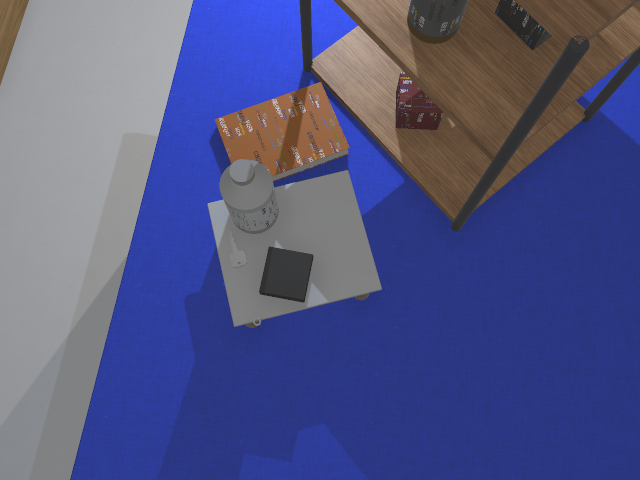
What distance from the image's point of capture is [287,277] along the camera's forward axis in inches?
35.26

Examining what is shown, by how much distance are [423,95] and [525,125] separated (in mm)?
359

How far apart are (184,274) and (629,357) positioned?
2.239ft

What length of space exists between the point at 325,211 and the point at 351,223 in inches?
1.65

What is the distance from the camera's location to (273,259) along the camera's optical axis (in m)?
0.903

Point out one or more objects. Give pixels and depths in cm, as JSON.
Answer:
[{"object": "box", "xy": [415, 107], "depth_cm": 99.4}, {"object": "book", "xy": [285, 132], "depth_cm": 104.0}]

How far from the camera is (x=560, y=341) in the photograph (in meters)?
0.973

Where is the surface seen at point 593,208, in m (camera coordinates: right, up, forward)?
(0.434, 0.050, 1.030)

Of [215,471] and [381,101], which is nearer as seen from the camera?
[215,471]

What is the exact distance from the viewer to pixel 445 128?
41.38 inches

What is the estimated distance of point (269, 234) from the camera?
934mm

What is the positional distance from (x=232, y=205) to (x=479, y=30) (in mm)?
382

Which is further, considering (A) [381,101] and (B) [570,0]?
(A) [381,101]

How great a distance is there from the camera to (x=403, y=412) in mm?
946

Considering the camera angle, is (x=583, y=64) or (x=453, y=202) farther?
(x=453, y=202)

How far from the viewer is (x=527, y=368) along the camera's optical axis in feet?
3.158

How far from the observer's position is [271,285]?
2.929 ft

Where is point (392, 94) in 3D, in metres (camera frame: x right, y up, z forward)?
(0.119, 0.240, 1.068)
